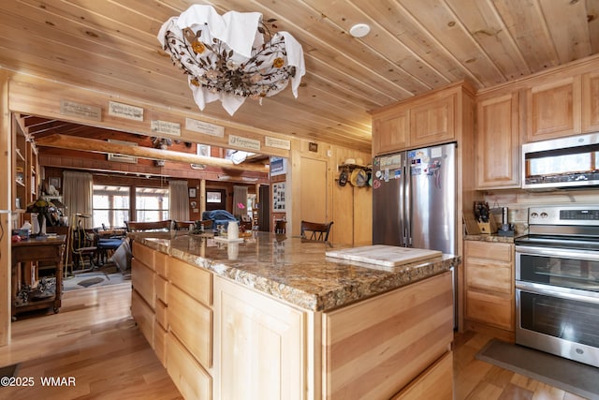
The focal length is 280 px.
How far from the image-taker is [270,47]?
156cm

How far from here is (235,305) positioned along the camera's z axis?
0.98m

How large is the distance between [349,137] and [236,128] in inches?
71.8

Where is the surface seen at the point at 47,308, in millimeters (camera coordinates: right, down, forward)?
(-2756, 1186, 3012)

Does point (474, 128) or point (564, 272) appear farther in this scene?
point (474, 128)

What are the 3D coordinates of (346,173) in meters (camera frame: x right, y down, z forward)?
(0.83, -0.46, 4.84)

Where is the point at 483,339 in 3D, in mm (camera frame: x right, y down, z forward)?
(1578, 1197, 2365)

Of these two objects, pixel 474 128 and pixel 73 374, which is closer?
pixel 73 374

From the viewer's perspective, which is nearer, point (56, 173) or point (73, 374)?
point (73, 374)

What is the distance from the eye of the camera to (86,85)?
2561 millimetres

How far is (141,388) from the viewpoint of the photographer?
1.71m

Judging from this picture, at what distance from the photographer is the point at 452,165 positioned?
252cm

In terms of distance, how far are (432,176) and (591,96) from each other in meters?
1.26

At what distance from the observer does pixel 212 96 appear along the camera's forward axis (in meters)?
1.90

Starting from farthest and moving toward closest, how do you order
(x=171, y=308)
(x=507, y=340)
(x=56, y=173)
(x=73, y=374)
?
(x=56, y=173), (x=507, y=340), (x=73, y=374), (x=171, y=308)

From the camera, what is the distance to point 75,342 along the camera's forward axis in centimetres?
229

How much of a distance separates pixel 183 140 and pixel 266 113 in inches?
40.0

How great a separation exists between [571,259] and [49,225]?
22.8 ft

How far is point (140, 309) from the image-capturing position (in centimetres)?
221

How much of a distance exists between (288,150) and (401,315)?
3.53 m

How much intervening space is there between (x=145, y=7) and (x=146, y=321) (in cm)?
207

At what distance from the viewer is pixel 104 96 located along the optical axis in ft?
8.84

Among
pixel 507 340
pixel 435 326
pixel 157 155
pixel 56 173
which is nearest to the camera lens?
pixel 435 326
